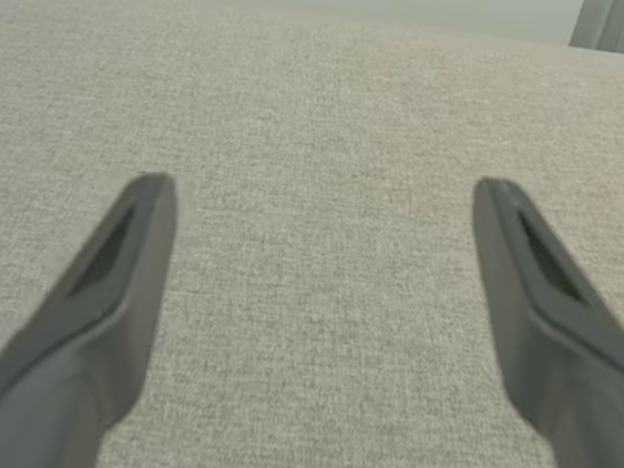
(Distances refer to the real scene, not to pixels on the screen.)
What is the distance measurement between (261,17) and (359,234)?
0.22 m

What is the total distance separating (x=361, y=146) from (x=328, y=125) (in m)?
0.02

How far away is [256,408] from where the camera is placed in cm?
22.3

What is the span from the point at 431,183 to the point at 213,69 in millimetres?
134

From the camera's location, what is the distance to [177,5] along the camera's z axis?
453mm

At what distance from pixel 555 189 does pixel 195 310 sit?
16.9 cm

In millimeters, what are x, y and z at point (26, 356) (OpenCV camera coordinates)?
(-29, 12, 75)

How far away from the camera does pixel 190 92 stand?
0.35 m

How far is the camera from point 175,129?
1.067 ft

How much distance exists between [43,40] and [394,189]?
21.1 centimetres

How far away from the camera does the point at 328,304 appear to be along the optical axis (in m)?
0.26

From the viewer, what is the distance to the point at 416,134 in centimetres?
34.8

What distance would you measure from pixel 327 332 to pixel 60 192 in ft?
0.39

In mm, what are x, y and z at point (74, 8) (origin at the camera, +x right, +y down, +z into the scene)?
(-141, -135, 429)

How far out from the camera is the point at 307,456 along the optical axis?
0.704 feet

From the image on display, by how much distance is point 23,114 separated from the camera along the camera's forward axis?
32.4 centimetres

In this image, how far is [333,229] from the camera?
0.937ft

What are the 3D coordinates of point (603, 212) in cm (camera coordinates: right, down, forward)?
(12.2, -1.0, 31.6)
